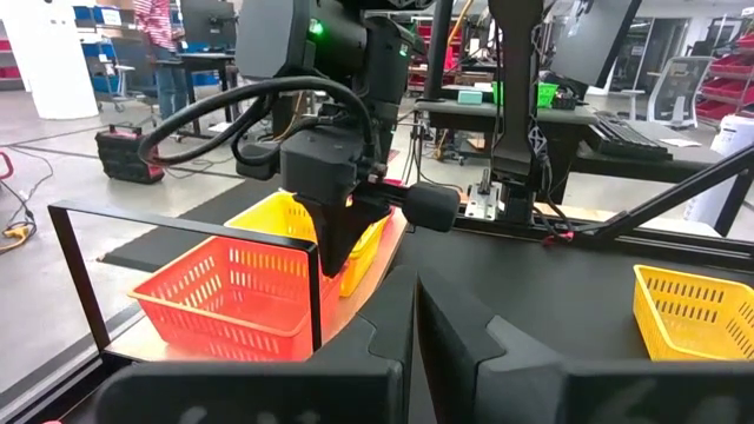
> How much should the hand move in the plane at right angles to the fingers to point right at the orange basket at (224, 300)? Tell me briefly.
About 17.7 cm left and 16.7 cm down.
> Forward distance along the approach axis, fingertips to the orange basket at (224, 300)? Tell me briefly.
Roughly 25.1 cm ahead of the tips.
